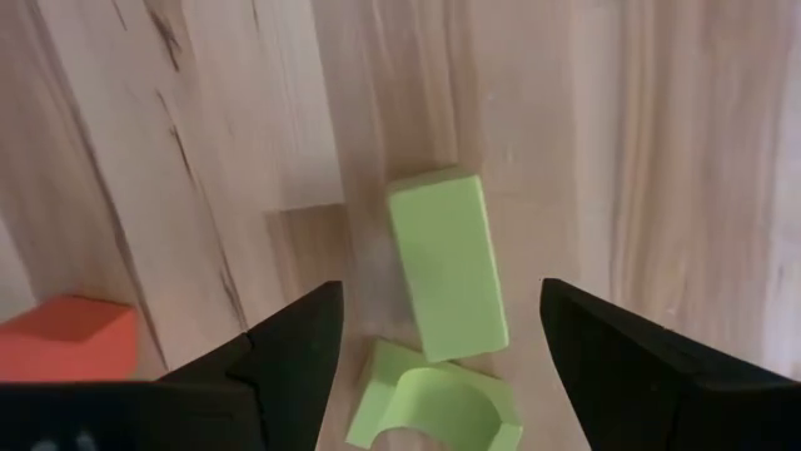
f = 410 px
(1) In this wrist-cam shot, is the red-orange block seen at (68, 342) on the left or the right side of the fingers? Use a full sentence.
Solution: Measured against the claw, the red-orange block seen at (68, 342) lies left.
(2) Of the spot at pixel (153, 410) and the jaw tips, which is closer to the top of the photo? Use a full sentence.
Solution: The jaw tips are closer to the top edge than the spot at pixel (153, 410).
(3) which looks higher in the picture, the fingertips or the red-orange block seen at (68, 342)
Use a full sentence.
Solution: In the picture, the fingertips appear higher than the red-orange block seen at (68, 342).
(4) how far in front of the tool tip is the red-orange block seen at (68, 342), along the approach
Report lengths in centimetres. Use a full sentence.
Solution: The forward distance from the fingertips along the gripper's axis to the red-orange block seen at (68, 342) is 1.8 cm.
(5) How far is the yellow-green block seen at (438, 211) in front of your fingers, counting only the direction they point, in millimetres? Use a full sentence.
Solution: The gripper's remaining advance to be level with the yellow-green block seen at (438, 211) is 31 mm.
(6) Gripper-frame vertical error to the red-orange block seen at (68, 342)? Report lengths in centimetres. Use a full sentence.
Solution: The TCP, moving up or down in the gripper frame to center on the red-orange block seen at (68, 342), needs to go 2.9 cm down.
